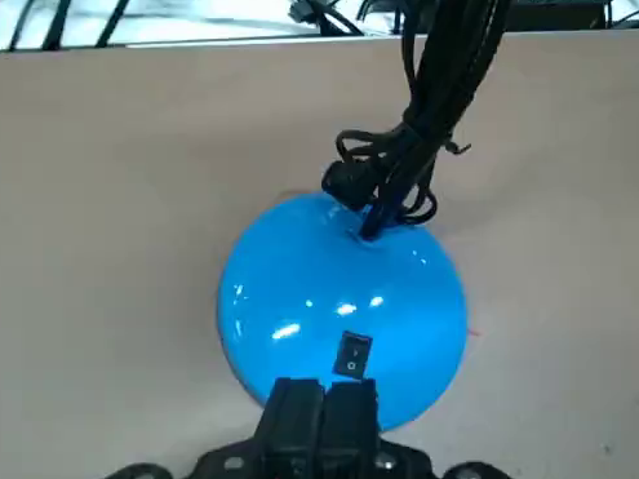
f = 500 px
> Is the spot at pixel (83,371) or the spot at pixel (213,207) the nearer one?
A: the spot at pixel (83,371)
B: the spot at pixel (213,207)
A
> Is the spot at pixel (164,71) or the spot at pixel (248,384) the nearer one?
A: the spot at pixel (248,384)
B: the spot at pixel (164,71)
A
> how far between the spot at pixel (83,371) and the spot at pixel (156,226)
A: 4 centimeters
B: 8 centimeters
B
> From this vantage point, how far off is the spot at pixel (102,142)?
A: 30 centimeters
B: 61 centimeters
A
